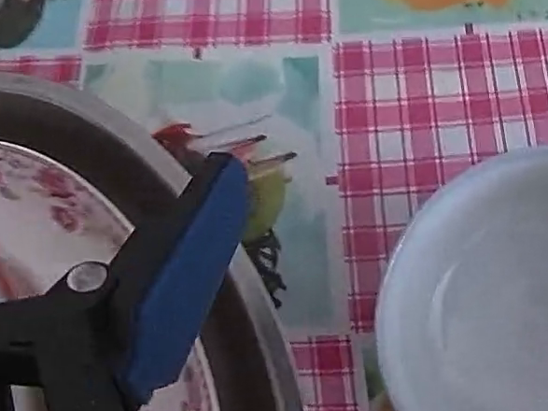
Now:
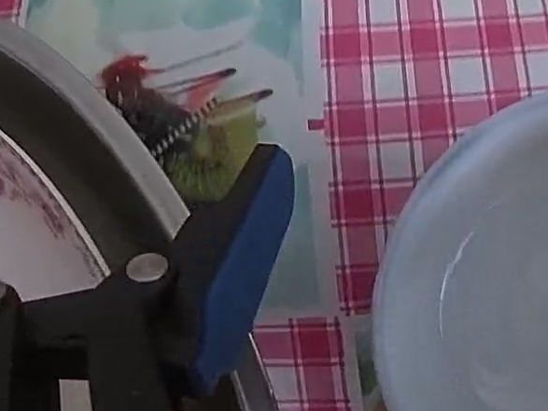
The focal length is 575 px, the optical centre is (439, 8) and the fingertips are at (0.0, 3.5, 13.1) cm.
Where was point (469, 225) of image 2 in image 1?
[453, 257]
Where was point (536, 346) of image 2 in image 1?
[511, 355]
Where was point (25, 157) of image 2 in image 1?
[104, 200]
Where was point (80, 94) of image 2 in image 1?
[148, 152]
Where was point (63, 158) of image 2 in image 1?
[134, 201]
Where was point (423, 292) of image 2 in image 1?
[416, 312]
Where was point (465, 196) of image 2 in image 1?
[449, 234]
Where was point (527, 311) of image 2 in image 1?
[510, 326]
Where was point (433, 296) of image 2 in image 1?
[425, 315]
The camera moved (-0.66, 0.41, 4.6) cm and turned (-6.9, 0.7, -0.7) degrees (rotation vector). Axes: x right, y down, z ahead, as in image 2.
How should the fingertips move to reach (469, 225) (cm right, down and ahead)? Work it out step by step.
In image 1: (453, 257)
Lens distortion: too large to triangulate
Depth ≈ 14.1 cm
Right of the camera ≈ 0.8 cm
Down from the camera ≈ 5.6 cm
From the fingertips = (right, down, depth) - fingertips = (0.8, 5.6, 14.1) - (0.0, 3.5, 13.1) = (0.8, 2.1, 1.0) cm
Between the fingers? no
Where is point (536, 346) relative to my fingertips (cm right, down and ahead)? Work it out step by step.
In image 1: (511, 355)
Lens distortion: too large to triangulate
Depth ≈ 14.0 cm
Right of the camera ≈ 2.7 cm
Down from the camera ≈ 9.5 cm
From the fingertips = (right, down, depth) - fingertips = (2.7, 9.5, 14.0) - (0.0, 3.5, 13.1) = (2.7, 6.0, 0.9) cm
Between the fingers? no
